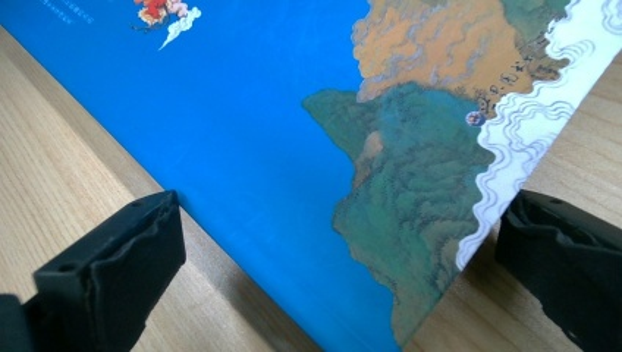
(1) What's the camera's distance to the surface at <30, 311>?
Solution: about 0.049 m
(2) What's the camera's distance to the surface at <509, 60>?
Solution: about 0.081 m
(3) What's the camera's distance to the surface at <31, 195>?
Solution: about 0.139 m
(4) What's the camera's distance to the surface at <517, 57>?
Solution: about 0.081 m
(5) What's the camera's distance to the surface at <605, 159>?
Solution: about 0.104 m
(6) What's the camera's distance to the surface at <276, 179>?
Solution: about 0.076 m
